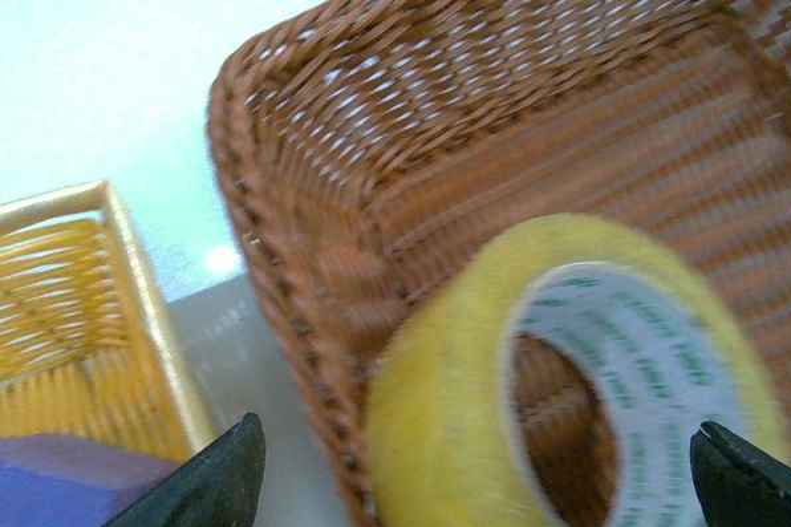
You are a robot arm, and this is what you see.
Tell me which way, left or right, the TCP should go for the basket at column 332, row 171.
left
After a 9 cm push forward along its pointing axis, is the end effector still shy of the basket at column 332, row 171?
yes
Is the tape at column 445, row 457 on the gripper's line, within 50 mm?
yes
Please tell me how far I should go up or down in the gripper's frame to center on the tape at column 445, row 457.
down by 2.0 cm
